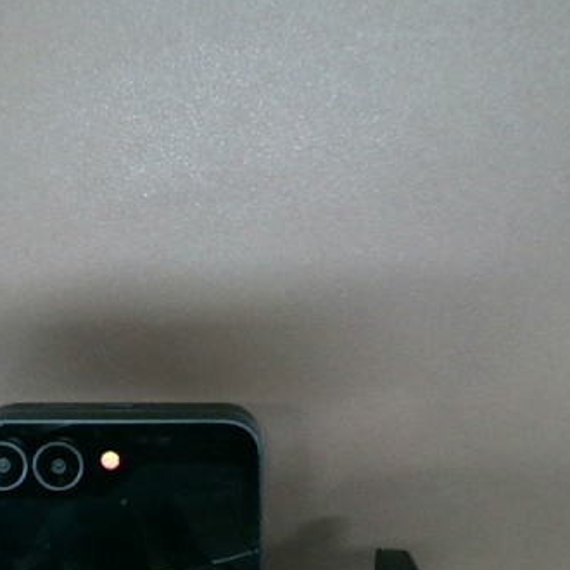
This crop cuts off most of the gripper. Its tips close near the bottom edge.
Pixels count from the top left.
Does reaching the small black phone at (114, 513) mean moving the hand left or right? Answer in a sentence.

Relative to the gripper, the small black phone at (114, 513) is on the left.

